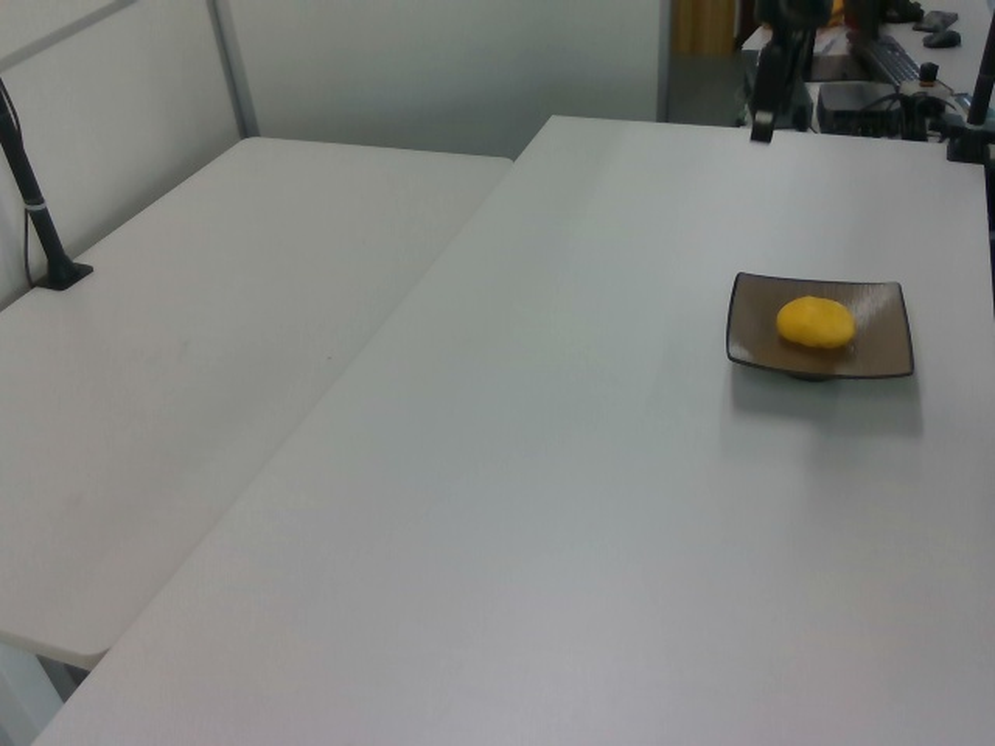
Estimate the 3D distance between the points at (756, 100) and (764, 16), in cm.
8.3
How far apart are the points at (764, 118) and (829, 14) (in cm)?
11.4
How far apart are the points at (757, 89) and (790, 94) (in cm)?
12.5
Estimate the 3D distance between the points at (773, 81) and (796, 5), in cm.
7.3
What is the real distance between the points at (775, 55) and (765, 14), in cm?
4.9
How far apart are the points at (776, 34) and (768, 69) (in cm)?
4.0
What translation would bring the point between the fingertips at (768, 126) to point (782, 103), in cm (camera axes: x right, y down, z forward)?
2.2, -3.2, 2.3
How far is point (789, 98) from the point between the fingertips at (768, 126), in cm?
4.8
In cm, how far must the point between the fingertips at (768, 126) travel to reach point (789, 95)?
4.9
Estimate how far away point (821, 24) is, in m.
0.935
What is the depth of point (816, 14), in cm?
92.6
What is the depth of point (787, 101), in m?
1.055
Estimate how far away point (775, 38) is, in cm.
94.5
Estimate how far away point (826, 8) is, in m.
0.927
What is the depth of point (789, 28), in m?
0.934
